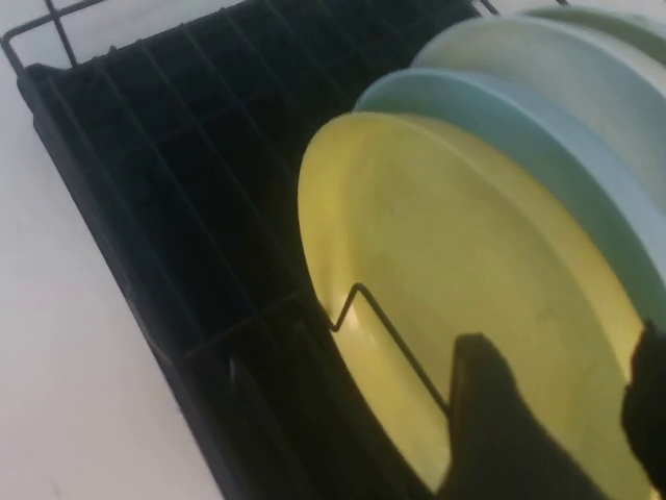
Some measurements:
Q1. Note to self: check how much farther the point at (90, 372) is from the camera than the point at (369, 163).
A1. 0.085 meters

Q2. Note to self: check how much farther the point at (210, 402) is from the camera than the point at (478, 120).
A2. 0.115 meters

Q3. how far away is the point at (328, 461) from the camera in this shot
A3. 0.310 meters

Q4. Are the camera and the point at (331, 478) separated by more than 0.17 meters? (yes/no)
A4. Yes

Q5. Depth to the point at (275, 483), please.
A5. 0.301 meters

